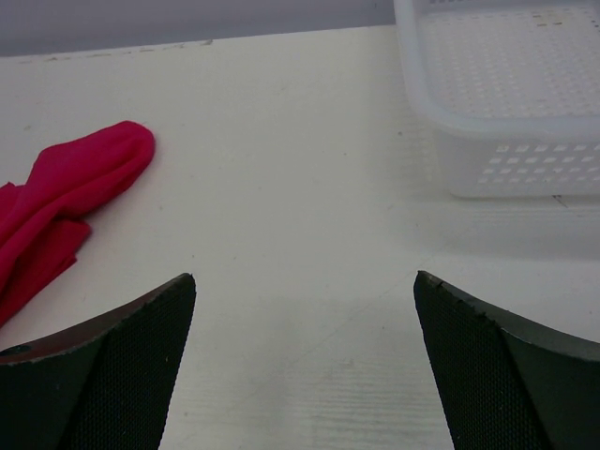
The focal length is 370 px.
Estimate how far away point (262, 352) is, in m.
0.240
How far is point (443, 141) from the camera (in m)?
0.220
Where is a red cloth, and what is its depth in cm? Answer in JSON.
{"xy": [76, 175], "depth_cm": 31.1}
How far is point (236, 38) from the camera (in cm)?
47.0
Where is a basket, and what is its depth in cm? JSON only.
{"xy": [502, 72], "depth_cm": 36.0}
